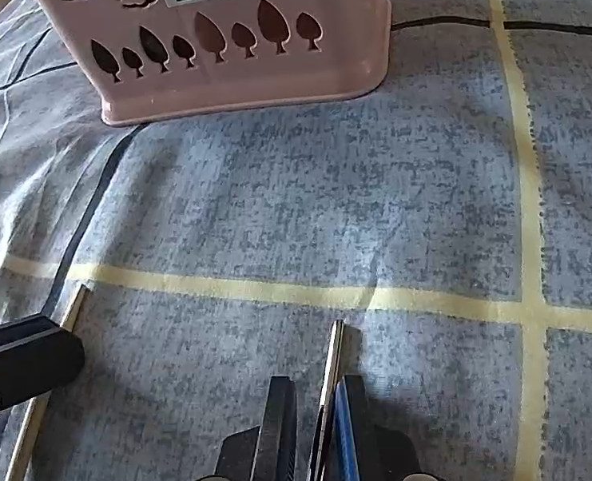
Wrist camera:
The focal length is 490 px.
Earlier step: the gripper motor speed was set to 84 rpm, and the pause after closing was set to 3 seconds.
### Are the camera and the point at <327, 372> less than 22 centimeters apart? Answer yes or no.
Yes.

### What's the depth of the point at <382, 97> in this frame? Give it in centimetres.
The depth is 19.0 centimeters.

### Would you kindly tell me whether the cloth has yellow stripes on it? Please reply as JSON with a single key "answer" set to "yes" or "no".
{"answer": "yes"}

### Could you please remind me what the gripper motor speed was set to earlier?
The gripper motor speed was set to 84 rpm.

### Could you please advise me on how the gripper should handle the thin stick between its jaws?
Close the jaws gently and evenly on the stick so that it doesn't roll or slip.

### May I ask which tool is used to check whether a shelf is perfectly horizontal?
A spirit level

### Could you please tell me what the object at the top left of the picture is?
A pink plastic basket

